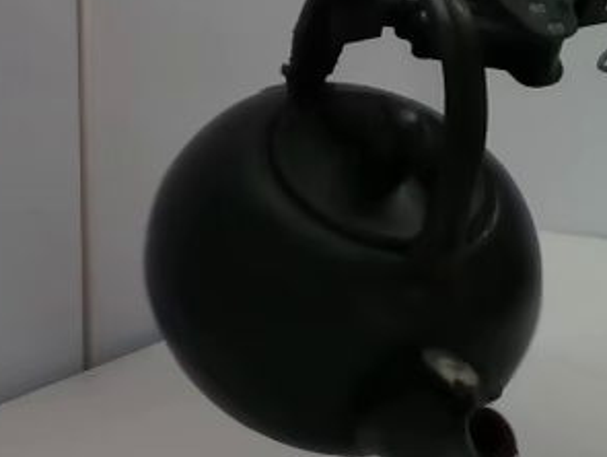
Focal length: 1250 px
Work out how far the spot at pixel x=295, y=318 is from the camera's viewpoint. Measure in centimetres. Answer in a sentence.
That's 33.0 cm.
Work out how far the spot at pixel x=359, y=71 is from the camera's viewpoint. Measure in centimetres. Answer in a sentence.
That's 85.7 cm.
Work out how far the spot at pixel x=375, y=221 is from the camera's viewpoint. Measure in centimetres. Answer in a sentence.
That's 33.3 cm.
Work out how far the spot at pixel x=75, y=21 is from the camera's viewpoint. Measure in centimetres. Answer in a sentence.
That's 62.3 cm.
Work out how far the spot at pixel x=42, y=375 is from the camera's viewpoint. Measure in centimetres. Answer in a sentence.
That's 64.0 cm.
